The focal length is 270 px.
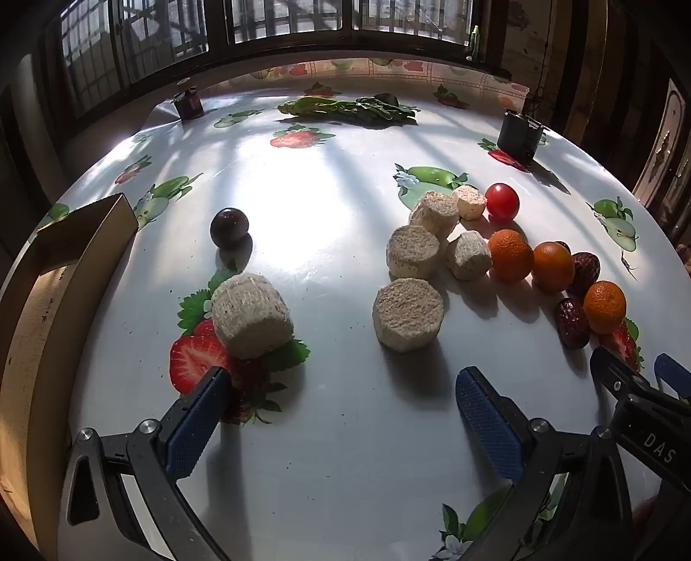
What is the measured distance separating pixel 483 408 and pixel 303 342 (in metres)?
0.083

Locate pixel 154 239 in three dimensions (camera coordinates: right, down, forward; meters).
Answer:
(-0.151, -0.041, 0.170)

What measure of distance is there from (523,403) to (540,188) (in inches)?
9.78

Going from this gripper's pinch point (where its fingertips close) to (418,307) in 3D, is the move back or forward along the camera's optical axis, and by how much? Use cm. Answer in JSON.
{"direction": "back", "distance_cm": 2.3}

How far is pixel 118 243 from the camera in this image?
0.154m

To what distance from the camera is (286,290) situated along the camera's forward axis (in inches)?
5.48

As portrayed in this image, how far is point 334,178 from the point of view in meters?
0.205

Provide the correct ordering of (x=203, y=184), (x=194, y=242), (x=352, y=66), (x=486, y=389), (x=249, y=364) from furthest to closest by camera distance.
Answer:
(x=352, y=66) > (x=203, y=184) > (x=194, y=242) > (x=249, y=364) > (x=486, y=389)

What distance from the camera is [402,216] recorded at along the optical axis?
17.5 centimetres

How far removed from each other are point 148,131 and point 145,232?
0.450 meters

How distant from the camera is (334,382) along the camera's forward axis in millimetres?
110

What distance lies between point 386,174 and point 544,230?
0.147 m

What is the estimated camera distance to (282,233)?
0.165 meters

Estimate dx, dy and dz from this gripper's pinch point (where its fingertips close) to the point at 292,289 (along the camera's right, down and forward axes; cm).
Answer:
(-2.8, -3.5, 0.9)

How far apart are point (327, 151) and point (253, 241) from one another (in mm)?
139

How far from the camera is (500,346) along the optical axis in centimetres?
11.8

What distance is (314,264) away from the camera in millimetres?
150

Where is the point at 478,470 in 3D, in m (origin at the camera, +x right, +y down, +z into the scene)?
(0.057, 0.077, 0.084)

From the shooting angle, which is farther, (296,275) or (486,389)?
(296,275)

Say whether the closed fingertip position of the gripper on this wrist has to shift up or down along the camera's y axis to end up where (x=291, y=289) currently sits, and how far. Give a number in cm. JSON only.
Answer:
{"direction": "up", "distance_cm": 3.6}

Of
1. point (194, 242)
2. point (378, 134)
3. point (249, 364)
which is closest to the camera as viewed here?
point (249, 364)

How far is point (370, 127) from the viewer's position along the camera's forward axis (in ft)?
0.933

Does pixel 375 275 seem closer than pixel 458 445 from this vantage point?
No

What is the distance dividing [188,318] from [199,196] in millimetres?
127

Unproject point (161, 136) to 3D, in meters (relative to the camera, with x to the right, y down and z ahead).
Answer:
(-0.357, -0.302, 0.360)

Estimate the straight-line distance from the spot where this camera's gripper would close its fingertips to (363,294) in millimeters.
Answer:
35

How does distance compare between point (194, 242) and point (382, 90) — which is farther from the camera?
point (382, 90)
